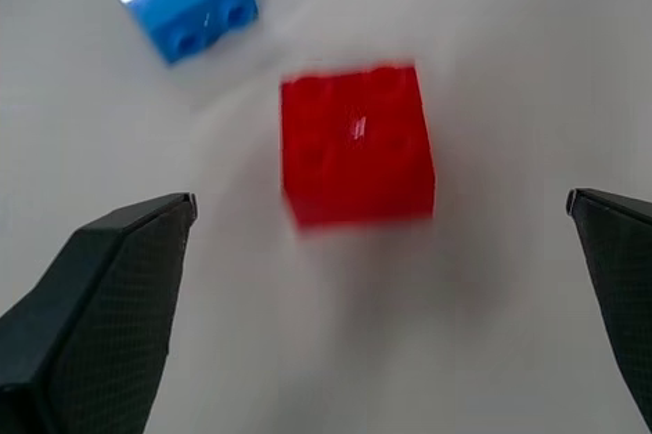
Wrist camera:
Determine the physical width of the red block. Roughly 33 millimeters
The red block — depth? Roughly 120 millimeters
